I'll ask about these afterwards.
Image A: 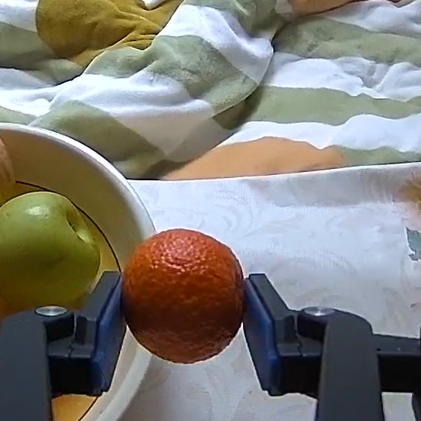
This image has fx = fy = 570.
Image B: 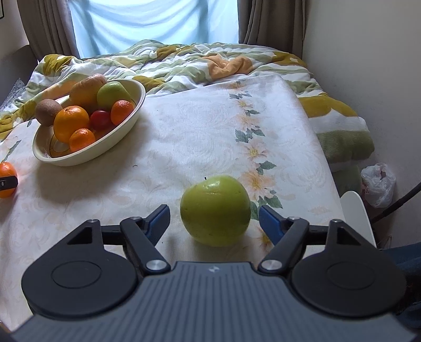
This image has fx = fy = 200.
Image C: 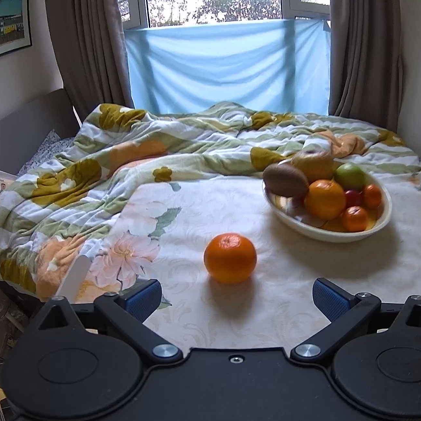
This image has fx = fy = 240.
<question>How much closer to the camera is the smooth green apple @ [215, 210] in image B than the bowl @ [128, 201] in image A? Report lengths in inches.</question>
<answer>5.6</answer>
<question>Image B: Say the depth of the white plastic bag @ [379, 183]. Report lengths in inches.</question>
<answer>17.9</answer>
